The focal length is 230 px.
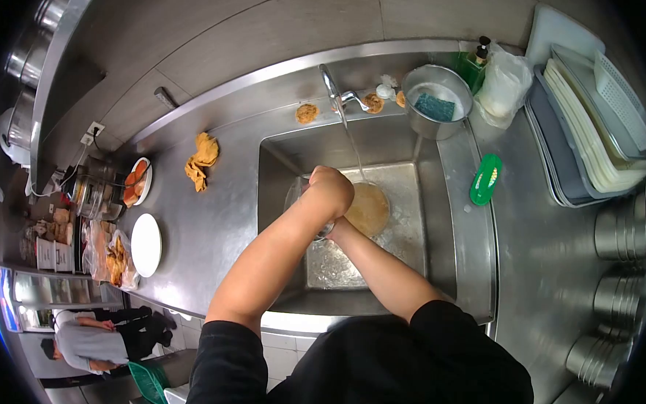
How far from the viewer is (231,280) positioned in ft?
0.92

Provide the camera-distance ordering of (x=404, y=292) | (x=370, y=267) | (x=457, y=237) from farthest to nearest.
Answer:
1. (x=457, y=237)
2. (x=370, y=267)
3. (x=404, y=292)

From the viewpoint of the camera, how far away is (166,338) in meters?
1.66

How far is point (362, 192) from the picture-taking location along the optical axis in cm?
78.3

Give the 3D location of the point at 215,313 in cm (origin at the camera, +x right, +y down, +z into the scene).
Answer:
(-14.9, 15.3, 25.7)

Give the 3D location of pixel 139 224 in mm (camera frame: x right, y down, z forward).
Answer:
(-753, 91, 689)

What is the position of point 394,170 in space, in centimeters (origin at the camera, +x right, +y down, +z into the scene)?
(29.3, -13.1, 89.1)

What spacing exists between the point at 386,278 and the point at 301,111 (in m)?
0.52

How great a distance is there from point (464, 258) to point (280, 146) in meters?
0.66

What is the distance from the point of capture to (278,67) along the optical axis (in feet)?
1.68

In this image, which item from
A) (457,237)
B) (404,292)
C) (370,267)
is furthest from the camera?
(457,237)

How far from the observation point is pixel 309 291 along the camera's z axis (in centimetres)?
89.7

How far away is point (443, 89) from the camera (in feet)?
1.61

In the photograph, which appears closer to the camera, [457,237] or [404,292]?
[404,292]

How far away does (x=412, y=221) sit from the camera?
835mm

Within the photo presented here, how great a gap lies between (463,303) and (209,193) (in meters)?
0.81

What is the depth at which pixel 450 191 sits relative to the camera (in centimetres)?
48.7

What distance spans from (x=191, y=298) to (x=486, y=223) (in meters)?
0.93

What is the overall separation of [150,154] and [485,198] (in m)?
1.30

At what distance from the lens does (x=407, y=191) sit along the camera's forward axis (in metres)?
0.87

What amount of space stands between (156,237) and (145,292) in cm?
35.1

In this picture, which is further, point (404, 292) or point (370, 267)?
point (370, 267)
